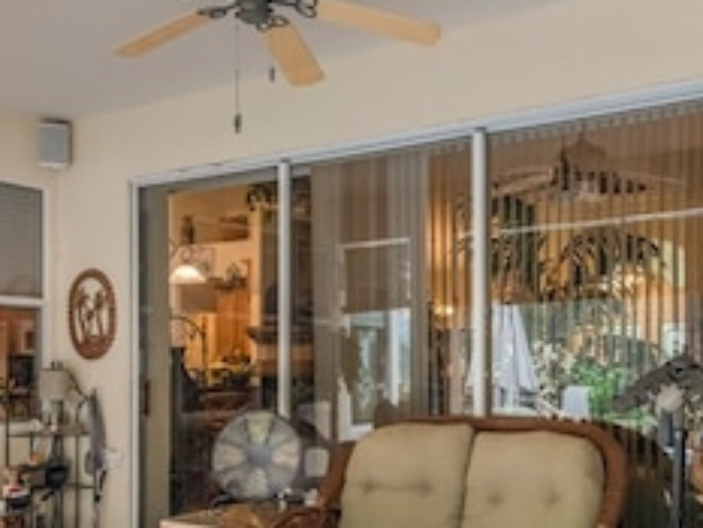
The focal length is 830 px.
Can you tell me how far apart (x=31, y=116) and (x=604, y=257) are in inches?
160

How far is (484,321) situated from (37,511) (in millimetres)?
3375

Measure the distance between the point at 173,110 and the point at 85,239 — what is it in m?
1.16

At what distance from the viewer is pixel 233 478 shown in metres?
4.23

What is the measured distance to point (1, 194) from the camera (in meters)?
5.79

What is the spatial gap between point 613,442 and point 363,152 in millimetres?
2160

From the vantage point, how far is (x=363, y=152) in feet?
15.7

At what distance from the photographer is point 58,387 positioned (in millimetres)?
5614

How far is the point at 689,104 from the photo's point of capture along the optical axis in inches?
148

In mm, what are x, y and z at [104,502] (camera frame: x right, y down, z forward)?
(-1693, 1665, 5663)

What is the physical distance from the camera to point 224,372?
5.33 metres

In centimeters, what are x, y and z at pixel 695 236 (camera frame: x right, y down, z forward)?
(155, -11, 368)

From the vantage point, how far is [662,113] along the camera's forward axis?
3.84 metres

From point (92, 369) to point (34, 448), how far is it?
647mm

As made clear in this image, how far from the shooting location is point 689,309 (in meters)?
3.65

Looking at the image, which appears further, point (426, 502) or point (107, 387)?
point (107, 387)

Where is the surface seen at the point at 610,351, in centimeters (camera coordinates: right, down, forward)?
(123, 43, 384)

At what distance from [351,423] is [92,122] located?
9.50 ft

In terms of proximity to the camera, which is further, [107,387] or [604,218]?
[107,387]

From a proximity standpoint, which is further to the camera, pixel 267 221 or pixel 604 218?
pixel 267 221

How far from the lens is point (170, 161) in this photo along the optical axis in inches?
216
